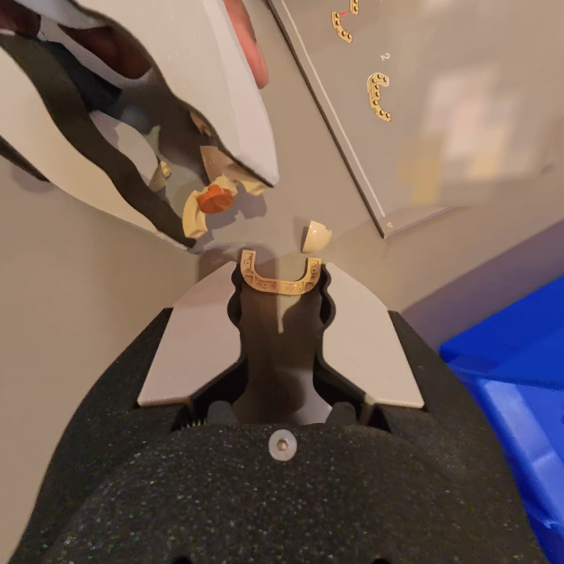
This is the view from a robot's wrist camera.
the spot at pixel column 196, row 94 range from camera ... 7.2 centimetres
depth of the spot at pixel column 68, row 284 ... 14.4 centimetres
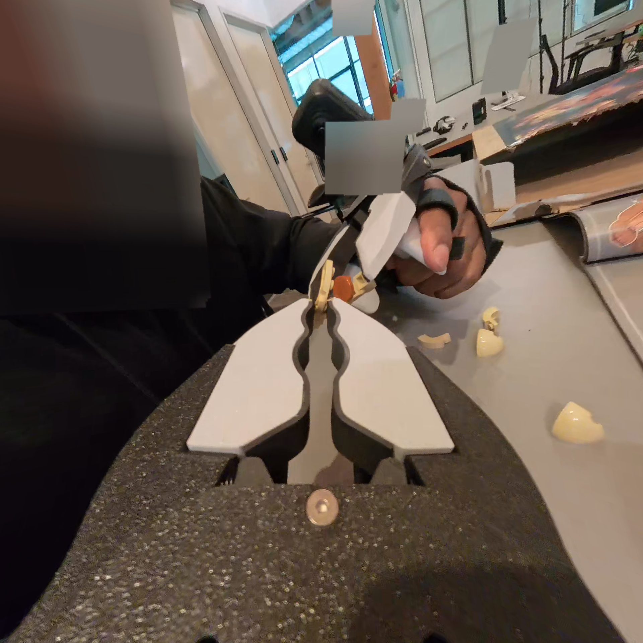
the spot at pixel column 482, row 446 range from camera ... 6.5 centimetres
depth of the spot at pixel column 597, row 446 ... 13.9 centimetres
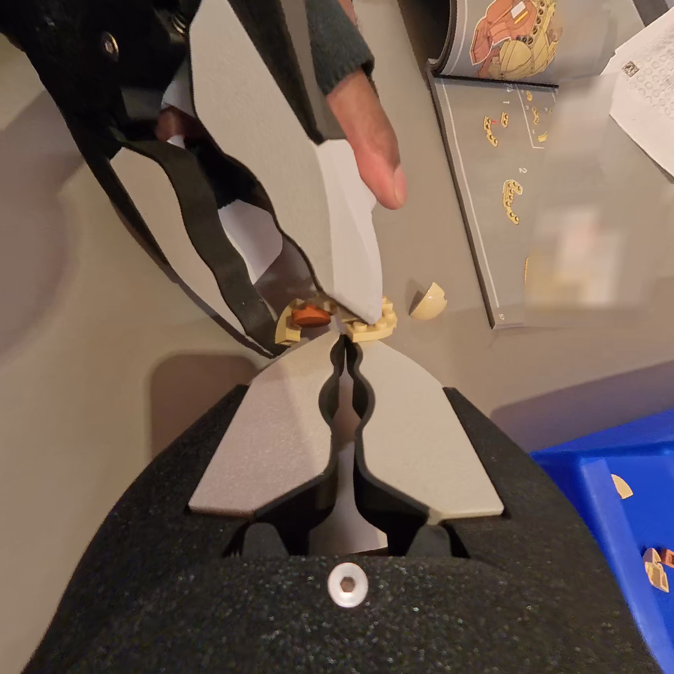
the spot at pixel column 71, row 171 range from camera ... 17.3 centimetres
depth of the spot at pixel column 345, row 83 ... 10.2 centimetres
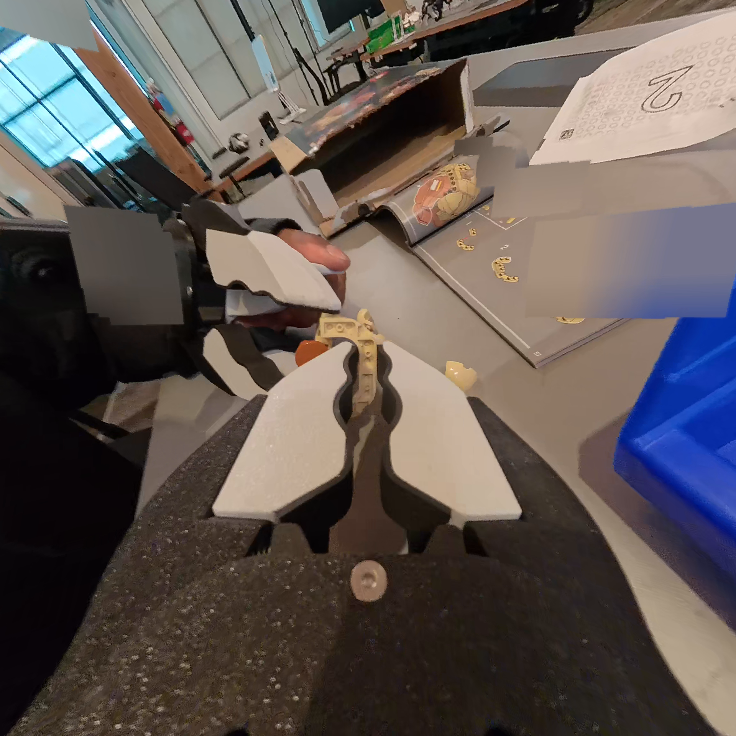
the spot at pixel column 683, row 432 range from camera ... 9.3 centimetres
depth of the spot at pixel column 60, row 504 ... 22.1 centimetres
